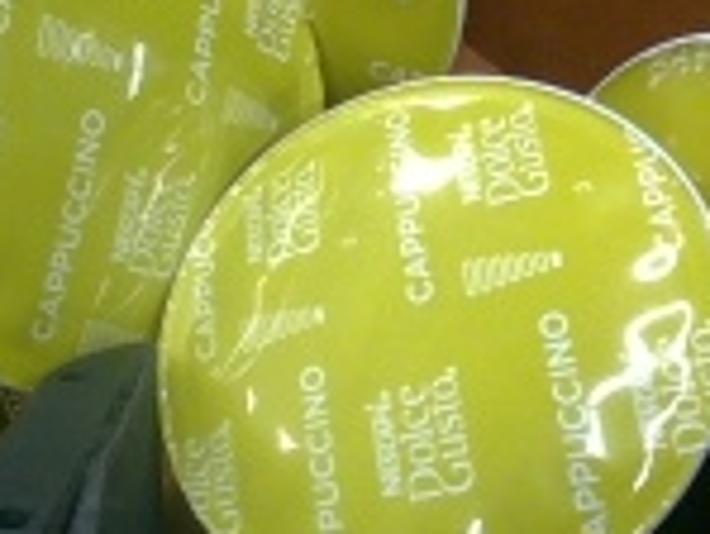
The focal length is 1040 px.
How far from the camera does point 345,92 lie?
0.122m

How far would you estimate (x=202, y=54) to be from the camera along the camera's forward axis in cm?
10.5

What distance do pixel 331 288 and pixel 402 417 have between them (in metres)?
0.012

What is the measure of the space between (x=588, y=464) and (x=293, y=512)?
0.073 feet

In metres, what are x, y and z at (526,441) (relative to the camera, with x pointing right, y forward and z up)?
(0.012, 0.075, -0.013)

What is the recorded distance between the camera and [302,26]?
0.114 meters

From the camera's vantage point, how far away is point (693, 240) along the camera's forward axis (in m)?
0.077

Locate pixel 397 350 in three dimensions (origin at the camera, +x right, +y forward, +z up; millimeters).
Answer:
(3, 79, -6)

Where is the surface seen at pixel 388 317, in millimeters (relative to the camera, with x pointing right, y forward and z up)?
(3, 80, -4)

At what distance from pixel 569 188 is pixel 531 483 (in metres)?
0.022

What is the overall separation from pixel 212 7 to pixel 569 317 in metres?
0.051

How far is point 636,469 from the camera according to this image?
0.074m

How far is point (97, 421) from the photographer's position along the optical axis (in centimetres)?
7.6

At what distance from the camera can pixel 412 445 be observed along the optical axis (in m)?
0.077

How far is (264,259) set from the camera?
3.35 inches

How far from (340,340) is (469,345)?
0.010 metres

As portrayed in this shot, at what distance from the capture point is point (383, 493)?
76 millimetres
